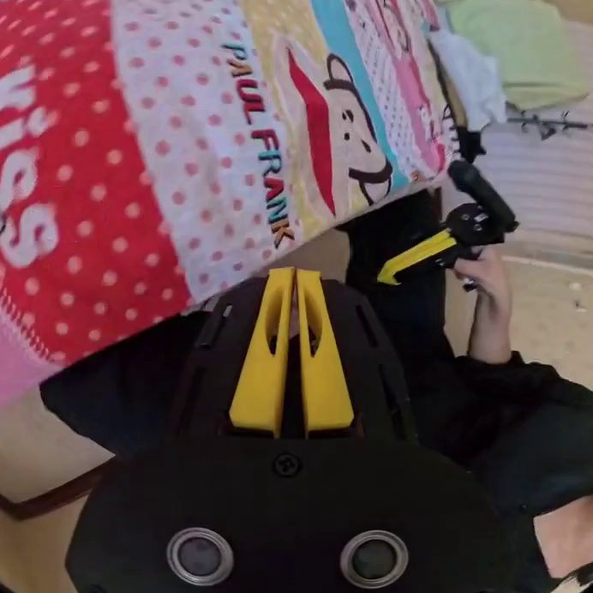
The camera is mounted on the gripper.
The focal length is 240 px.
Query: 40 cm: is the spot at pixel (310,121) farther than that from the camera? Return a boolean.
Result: False
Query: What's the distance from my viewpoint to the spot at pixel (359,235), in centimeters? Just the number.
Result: 56.8
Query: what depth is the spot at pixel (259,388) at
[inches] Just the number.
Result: 2.8
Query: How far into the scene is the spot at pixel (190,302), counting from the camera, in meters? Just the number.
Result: 0.167
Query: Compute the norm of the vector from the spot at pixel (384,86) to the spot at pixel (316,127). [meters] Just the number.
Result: 0.177
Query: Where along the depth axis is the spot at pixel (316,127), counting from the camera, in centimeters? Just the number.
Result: 17.7
